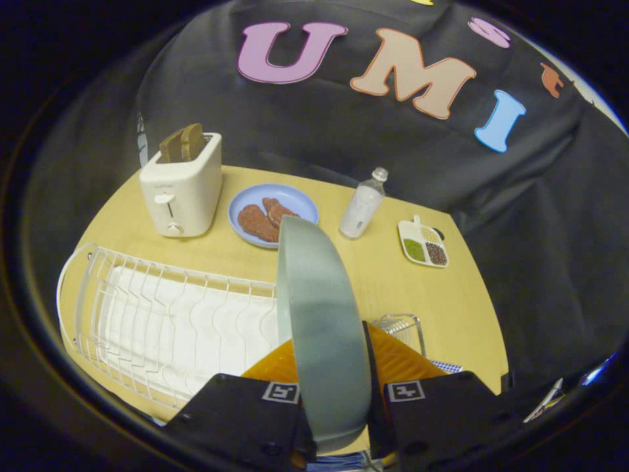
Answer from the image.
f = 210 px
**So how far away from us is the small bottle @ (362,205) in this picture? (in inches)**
About 16.7in.

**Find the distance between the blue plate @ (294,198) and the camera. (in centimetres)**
About 54.8cm.

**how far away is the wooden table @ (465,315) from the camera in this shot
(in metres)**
About 0.412m.

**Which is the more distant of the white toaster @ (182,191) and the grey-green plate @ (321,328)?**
The white toaster.

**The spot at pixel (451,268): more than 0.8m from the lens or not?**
No.

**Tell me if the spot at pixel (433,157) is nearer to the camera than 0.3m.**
No.

